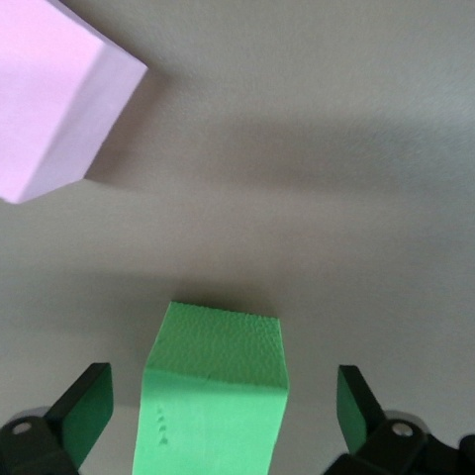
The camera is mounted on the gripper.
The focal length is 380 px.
Q: To wedge a folded napkin into the gap between the loose pink block at 23,89 and the green block at 214,397, which side of the loose pink block at 23,89 should it go against, from the camera's view: right or left?
A: right
Q: Panning which way, left or right, would be a mistake if you want the loose pink block at 23,89 centred in the shot?
A: right
